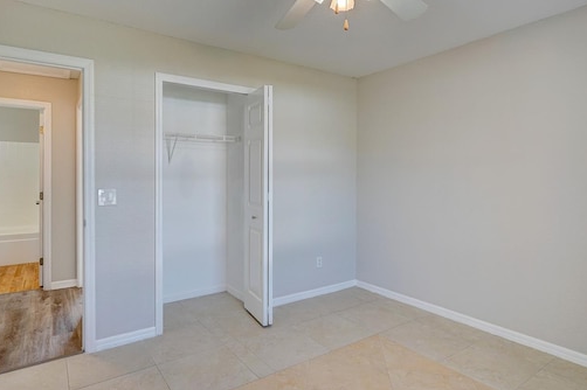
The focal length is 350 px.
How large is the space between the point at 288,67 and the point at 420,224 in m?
2.14

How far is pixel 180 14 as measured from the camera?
243cm

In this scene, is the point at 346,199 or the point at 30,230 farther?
the point at 30,230

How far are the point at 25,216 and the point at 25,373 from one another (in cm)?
412

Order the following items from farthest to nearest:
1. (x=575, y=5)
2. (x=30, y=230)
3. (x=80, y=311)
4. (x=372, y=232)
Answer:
(x=30, y=230) → (x=372, y=232) → (x=80, y=311) → (x=575, y=5)

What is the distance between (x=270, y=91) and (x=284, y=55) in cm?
67

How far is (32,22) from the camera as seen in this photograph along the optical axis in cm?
223

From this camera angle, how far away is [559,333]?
2.80 metres

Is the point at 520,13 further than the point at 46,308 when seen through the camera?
No

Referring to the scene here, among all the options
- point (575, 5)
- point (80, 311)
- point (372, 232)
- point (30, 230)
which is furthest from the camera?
point (30, 230)

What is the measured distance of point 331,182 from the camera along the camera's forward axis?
13.3 ft

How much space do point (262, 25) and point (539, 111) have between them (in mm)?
2253

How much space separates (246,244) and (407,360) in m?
1.69

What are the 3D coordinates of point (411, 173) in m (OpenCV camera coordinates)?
(1.21, -0.24, 3.73)

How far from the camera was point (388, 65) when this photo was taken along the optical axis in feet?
12.3

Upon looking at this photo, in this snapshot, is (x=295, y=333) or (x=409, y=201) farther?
(x=409, y=201)

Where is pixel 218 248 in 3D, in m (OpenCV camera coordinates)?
(-0.88, 0.61, 3.99)

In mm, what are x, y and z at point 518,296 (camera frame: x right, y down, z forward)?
(1796, 803, 3004)

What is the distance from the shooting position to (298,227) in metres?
3.83

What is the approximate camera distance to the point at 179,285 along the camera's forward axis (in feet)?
12.2

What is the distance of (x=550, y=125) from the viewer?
2762 millimetres

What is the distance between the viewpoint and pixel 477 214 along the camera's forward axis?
10.6 feet

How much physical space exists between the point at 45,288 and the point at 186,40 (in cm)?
327
